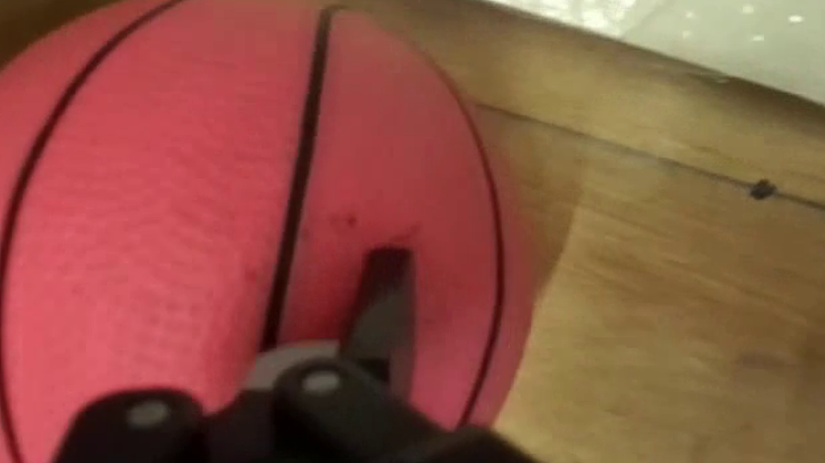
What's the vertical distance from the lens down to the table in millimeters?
About 236 mm

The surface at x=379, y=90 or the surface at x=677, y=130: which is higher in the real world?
The surface at x=379, y=90

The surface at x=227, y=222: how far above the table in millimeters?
About 99 mm

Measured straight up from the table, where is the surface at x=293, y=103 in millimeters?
About 85 mm

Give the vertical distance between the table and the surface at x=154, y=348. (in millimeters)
About 108 mm

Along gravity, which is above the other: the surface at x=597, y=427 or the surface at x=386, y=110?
The surface at x=386, y=110

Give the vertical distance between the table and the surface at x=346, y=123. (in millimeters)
About 80 mm

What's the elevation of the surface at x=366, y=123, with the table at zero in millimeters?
About 77 mm

